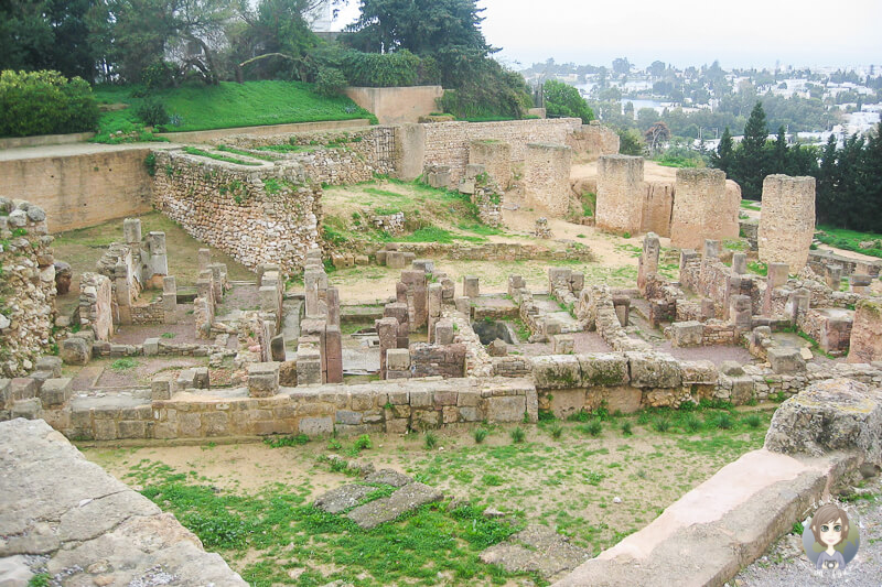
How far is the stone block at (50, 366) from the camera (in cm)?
1187.5
